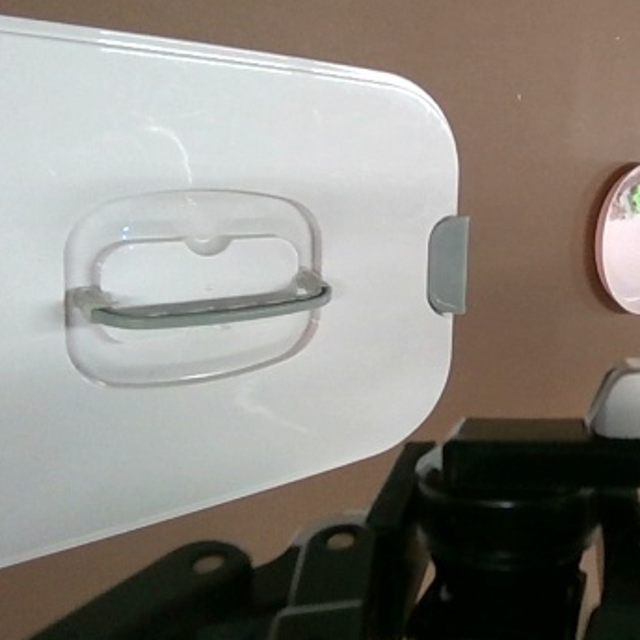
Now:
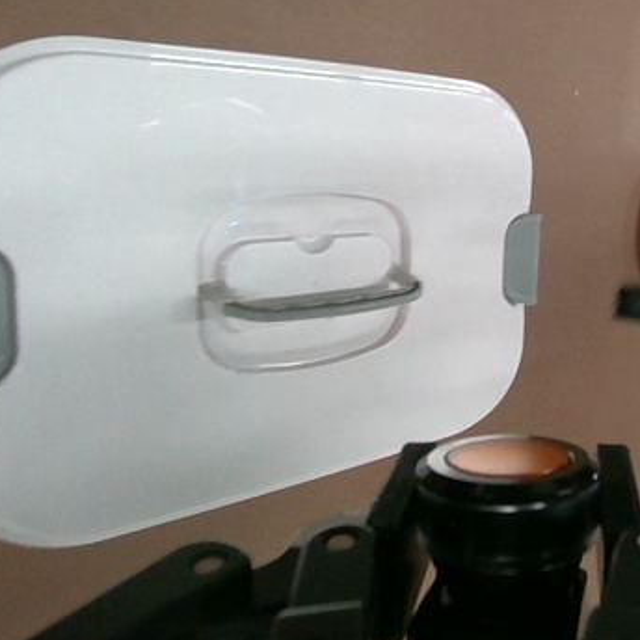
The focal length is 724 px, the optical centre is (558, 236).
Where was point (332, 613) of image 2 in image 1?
on the gripper
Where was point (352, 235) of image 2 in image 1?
[253, 236]
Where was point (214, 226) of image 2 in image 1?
[87, 223]
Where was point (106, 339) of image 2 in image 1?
out of view
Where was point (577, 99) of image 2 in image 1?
[520, 103]
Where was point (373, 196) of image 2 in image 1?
[277, 193]
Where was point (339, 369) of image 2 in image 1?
[239, 383]
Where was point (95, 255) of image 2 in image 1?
out of view
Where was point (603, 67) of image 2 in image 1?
[547, 71]
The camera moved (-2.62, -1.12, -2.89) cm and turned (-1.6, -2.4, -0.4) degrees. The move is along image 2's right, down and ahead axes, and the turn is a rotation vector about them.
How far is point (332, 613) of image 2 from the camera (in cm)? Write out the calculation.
Match in image 1: it moves with the camera, so can't triangulate
Depth by eye ≈ 9.3 cm
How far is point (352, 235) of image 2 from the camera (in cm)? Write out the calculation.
Match in image 1: (253, 236)
Lens distortion: small
Corrected for the turn = (253, 236) rotated by (1.6, 2.4, 0.4) degrees = (288, 214)
Parallax in x = 288 − 352 = -64 px
Pixels from centre = 288 − 558 = -270 px
Depth = (focal length × move right − pixels from centre × move ahead) ÷ parallax = (724 × (-2.62) − (-270) × (-2.89)) ÷ (-64) = (-1896.88 − 780.3) ÷ (-64) = -2677.18 ÷ (-64) = 41.8 cm
